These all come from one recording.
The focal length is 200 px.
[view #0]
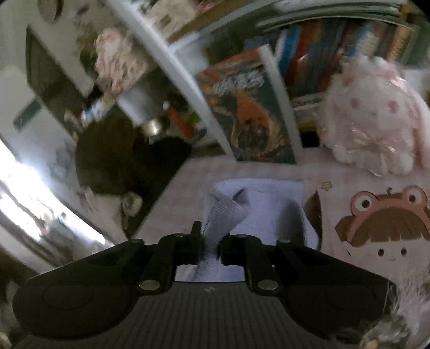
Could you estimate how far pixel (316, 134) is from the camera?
364 mm
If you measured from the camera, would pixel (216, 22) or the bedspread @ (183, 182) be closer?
Pixel (216, 22)
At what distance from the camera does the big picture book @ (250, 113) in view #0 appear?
367 mm
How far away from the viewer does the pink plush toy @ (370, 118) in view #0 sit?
202 mm
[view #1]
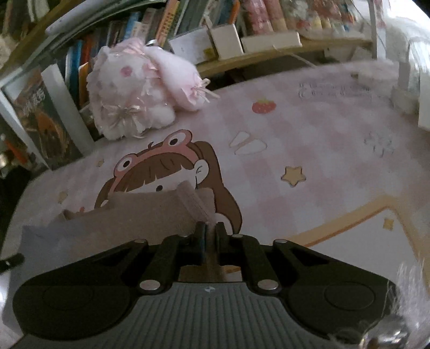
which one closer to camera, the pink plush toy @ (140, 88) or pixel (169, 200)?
Pixel (169, 200)
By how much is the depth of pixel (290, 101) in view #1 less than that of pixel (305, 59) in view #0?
43 mm
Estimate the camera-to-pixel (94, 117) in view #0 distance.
823 mm
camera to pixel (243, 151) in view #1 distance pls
236 mm
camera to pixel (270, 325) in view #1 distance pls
38 mm
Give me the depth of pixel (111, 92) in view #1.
283 mm
